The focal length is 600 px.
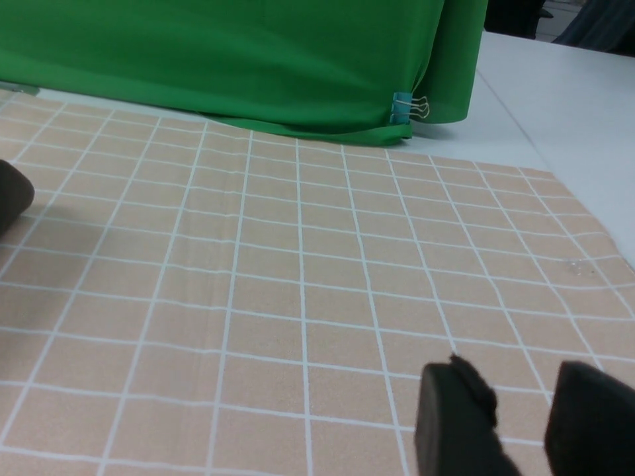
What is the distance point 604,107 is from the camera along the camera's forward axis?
3.065 feet

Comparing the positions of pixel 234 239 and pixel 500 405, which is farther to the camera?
pixel 234 239

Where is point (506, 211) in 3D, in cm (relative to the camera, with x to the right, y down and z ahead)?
(17.4, -2.4, 56.5)

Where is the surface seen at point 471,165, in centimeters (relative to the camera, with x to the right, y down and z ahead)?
(16.3, -7.7, 64.8)

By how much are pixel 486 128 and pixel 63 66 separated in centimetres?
49.7

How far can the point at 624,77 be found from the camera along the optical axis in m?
1.128

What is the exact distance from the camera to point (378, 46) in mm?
620

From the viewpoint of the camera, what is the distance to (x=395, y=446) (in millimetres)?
307

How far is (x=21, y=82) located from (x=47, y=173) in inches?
7.88

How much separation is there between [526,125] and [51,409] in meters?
0.690

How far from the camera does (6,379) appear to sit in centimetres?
29.9

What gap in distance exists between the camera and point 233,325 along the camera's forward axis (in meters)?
0.363

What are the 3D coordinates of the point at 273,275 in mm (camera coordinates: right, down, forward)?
(-31, 26, 415)

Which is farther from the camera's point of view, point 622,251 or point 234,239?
point 622,251

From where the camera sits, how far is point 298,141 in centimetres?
62.5

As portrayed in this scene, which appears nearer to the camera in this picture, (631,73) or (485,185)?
(485,185)

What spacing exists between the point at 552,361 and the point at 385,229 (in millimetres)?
167

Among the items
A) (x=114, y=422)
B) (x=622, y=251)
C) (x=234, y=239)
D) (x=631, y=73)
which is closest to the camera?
(x=114, y=422)

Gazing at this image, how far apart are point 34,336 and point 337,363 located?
6.75 inches

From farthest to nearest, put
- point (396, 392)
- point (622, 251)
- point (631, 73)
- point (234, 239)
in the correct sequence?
point (631, 73) → point (622, 251) → point (234, 239) → point (396, 392)

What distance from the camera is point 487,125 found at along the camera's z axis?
2.535 ft

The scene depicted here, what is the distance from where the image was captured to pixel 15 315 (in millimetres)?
338
